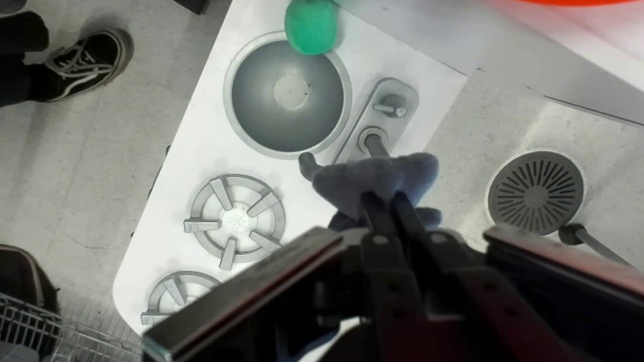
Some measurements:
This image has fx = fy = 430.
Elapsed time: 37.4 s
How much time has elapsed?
The elapsed time is 37.4 s.
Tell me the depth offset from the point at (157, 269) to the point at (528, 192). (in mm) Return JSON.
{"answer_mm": 437}
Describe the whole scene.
A wrist camera looks down at a white toy kitchen counter with a round grey sink basin, a faucet and two grey stove burners. Dark gripper fingers reach in from the bottom with a grey-blue soft item at their tips, and a green object sits at the edge of the basin. A person's dark sneaker is visible on the light floor at the left.
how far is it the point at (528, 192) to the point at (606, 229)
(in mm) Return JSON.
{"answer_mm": 230}
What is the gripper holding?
A grey-blue soft, cloth-like item
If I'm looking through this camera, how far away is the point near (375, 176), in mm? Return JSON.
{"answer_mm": 173}
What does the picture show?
A robot gripper with a grey-blue soft item is over a white toy kitchen with a sink and stove burners.
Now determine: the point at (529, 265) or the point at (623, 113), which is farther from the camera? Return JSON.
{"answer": "point at (623, 113)"}
